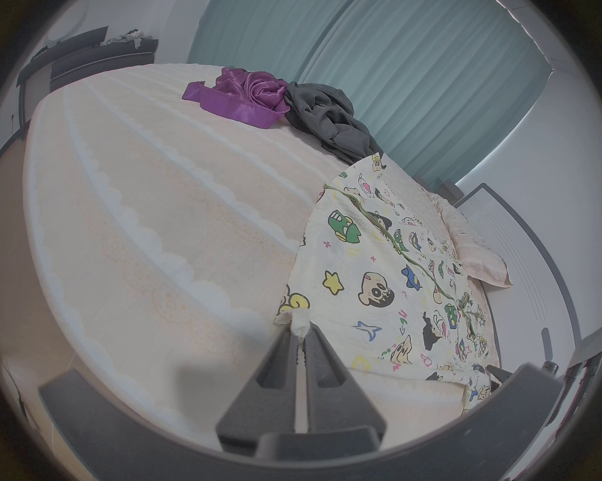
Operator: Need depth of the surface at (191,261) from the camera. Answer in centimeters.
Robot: approximately 9.5 cm
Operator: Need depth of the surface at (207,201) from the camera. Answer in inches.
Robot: approximately 4.9 in
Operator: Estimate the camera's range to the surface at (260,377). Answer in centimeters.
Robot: approximately 5.0 cm
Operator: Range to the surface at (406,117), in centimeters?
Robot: approximately 102.3 cm
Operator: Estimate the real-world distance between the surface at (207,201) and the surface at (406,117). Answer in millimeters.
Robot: approximately 1670 mm
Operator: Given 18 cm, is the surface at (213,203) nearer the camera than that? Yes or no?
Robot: yes
